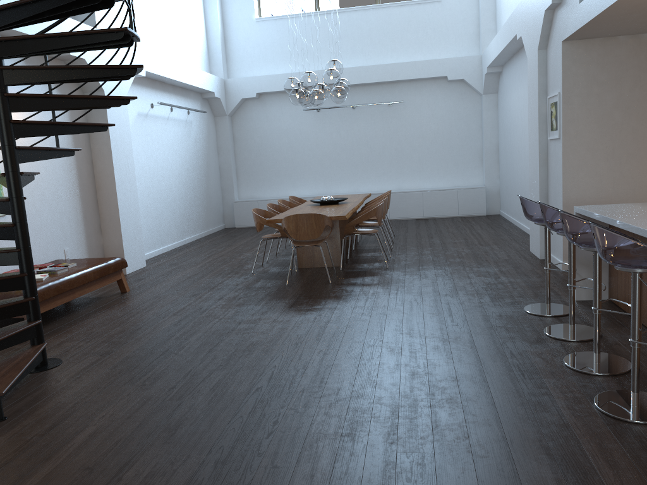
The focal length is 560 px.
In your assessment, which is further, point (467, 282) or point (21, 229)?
point (467, 282)

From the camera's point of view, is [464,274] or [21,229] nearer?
[21,229]

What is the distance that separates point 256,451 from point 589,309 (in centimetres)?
332

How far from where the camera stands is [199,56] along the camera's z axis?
11.9m

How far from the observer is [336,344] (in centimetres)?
435

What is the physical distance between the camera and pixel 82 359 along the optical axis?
442 centimetres

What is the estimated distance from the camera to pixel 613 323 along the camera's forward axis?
4.40m

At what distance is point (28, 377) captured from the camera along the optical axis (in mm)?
4092

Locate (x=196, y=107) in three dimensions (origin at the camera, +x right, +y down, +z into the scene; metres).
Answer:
(-2.64, -2.80, 11.64)

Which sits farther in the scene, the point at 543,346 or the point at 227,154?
the point at 227,154

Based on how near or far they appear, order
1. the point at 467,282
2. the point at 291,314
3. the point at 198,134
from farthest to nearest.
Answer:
the point at 198,134 → the point at 467,282 → the point at 291,314

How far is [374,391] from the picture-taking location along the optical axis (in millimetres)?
3429

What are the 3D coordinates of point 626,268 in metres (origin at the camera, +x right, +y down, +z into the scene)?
(1.53, 0.13, 2.82)

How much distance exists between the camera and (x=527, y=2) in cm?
710

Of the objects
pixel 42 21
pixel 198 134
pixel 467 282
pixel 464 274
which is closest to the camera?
pixel 42 21

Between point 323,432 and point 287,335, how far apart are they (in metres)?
1.73

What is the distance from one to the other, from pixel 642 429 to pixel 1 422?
3557 millimetres

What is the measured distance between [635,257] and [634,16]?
337 centimetres

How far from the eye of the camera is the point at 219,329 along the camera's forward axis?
495 centimetres

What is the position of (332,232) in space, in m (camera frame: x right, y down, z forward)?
(0.11, -0.14, 7.41)

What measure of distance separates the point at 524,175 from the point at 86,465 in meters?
8.26

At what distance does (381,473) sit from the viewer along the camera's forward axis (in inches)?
100

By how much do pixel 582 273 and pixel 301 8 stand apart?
9.85m
